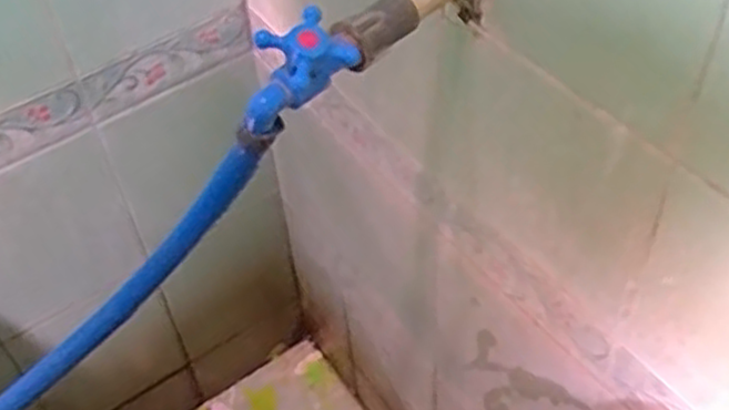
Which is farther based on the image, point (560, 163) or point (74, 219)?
point (74, 219)

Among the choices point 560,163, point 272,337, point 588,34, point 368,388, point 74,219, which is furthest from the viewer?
point 272,337

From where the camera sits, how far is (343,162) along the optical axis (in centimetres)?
89.8

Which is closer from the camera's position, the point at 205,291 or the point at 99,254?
the point at 99,254

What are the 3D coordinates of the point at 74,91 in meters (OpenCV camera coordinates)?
(-0.318, -0.125, 0.888)

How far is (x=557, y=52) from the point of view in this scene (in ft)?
1.666

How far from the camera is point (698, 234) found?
19.19 inches

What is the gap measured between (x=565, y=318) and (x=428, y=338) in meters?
0.320

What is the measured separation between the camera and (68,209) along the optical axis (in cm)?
97.8

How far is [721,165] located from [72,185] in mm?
742

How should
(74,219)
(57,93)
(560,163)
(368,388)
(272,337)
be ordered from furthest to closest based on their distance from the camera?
(272,337)
(368,388)
(74,219)
(57,93)
(560,163)

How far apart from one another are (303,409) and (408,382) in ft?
1.152

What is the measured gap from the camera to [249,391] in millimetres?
1424

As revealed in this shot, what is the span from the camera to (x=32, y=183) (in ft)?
3.055

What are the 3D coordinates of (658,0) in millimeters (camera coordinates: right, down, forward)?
(151, -105, 425)

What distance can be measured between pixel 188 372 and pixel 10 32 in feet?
2.049

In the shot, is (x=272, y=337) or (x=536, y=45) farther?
(x=272, y=337)

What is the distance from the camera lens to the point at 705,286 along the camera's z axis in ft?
1.662

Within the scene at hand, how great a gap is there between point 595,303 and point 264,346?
35.40 inches

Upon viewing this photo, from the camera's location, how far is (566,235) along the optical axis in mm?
601

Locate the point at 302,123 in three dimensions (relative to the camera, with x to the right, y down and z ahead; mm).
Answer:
(-70, -91, 917)

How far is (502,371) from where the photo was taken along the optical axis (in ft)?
2.637

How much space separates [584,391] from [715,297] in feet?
0.683
